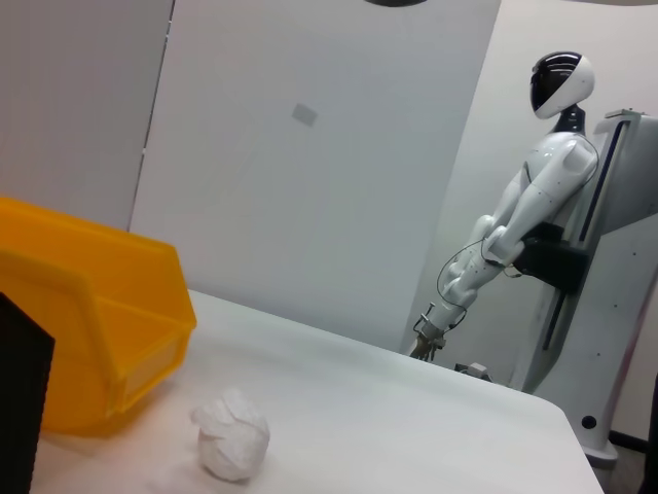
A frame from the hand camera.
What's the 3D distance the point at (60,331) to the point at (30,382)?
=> 0.103 m
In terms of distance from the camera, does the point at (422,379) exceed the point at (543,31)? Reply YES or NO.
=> NO
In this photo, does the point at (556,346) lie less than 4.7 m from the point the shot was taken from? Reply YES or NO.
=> YES
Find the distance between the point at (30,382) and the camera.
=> 0.309 m
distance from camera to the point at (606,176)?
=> 1.860 m
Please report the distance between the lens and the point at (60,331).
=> 0.408 m
